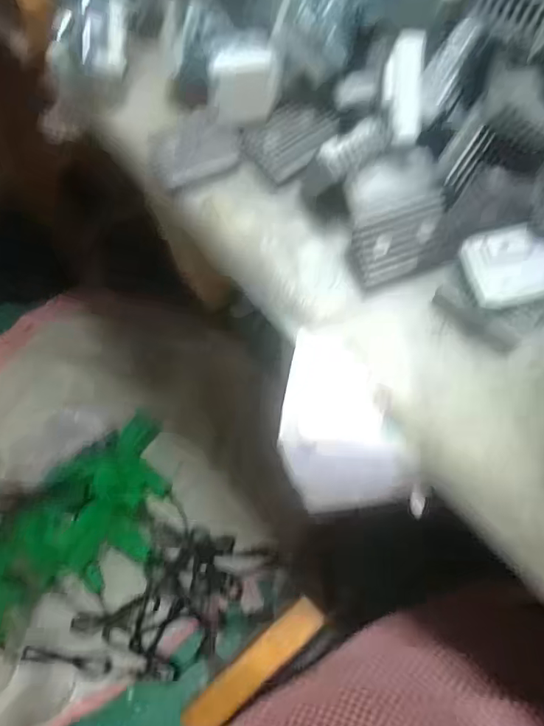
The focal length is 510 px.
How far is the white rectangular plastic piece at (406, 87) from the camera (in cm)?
23.3
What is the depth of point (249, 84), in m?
0.249
